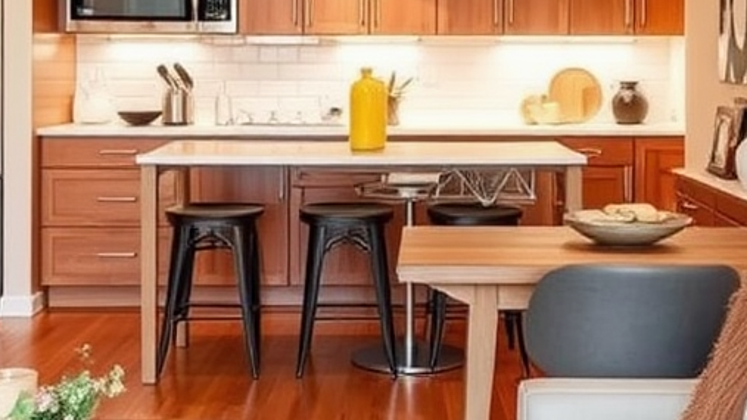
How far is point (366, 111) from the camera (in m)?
4.883
